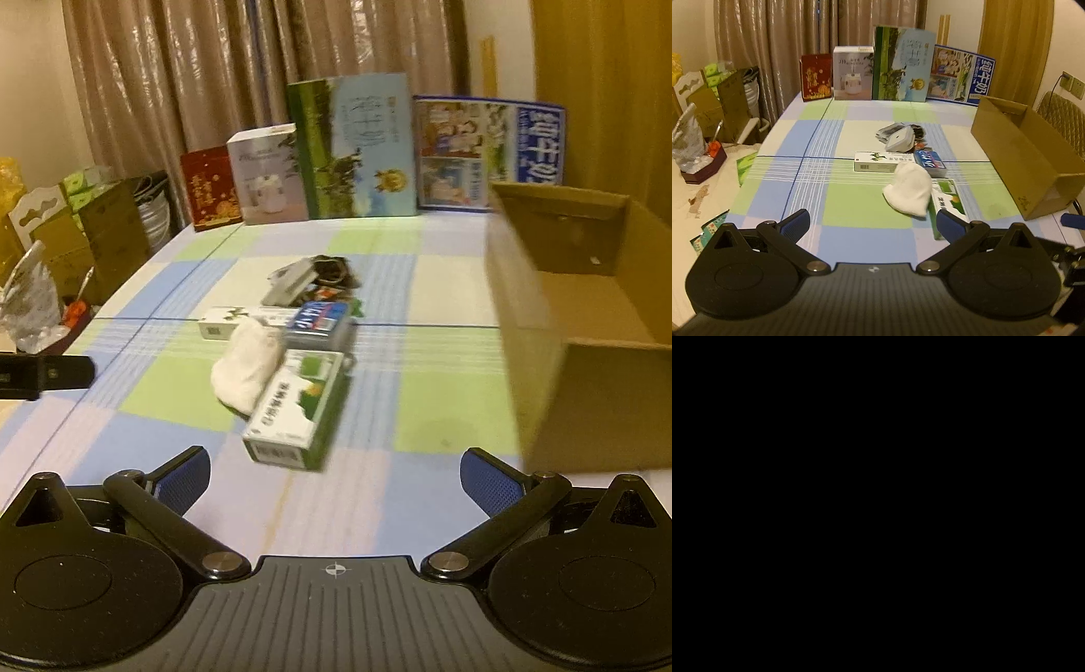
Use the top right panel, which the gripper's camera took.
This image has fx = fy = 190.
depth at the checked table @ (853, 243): 0.274 meters
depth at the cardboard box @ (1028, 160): 0.297 meters
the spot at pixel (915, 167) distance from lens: 0.323 meters
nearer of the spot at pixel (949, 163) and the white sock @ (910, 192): the white sock @ (910, 192)
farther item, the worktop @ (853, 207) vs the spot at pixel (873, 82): the spot at pixel (873, 82)
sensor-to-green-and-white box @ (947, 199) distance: 0.310 meters
